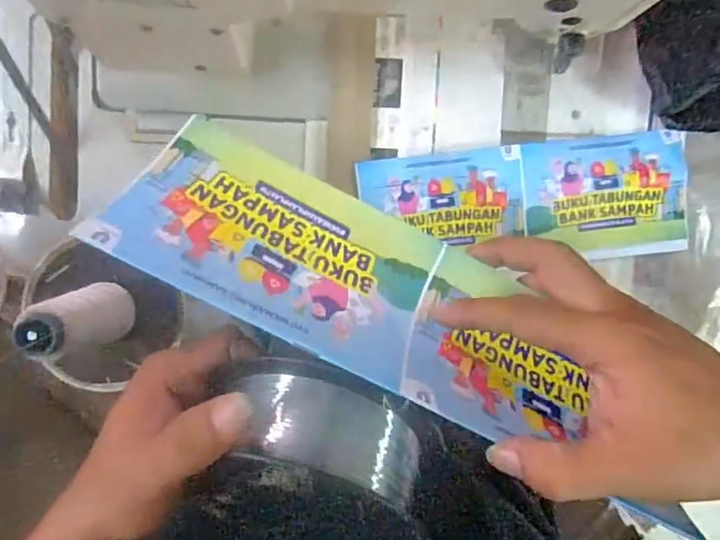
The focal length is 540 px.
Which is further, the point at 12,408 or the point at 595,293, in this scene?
the point at 12,408

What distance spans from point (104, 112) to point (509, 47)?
0.39 metres

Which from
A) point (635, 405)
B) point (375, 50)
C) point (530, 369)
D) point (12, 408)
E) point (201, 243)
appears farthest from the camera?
point (12, 408)

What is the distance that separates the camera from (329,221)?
0.952 ft

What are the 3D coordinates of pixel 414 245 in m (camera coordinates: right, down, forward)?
(0.030, -0.013, 0.301)

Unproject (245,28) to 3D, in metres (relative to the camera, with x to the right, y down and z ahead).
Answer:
(-0.102, -0.213, 0.484)

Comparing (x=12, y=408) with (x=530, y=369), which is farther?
(x=12, y=408)

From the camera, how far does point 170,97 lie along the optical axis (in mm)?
516

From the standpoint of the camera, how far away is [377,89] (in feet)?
1.71

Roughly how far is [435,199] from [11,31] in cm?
41.5

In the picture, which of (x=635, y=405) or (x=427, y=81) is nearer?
(x=635, y=405)

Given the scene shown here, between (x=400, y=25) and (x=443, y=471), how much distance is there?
1.353ft

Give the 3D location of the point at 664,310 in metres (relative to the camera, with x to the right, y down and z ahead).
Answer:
(0.297, 0.041, 0.545)

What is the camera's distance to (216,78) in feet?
1.66

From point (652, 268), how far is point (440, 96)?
10.43 inches

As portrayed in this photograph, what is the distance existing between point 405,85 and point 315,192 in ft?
0.88

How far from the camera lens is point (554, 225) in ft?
1.71

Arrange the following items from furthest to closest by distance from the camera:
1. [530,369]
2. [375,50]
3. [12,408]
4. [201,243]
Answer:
[12,408]
[375,50]
[530,369]
[201,243]

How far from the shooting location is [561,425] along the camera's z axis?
27.2cm

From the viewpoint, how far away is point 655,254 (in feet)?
1.77

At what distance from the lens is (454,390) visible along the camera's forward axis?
254mm

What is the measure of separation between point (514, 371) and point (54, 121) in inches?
18.38

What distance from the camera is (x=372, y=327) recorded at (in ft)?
0.86
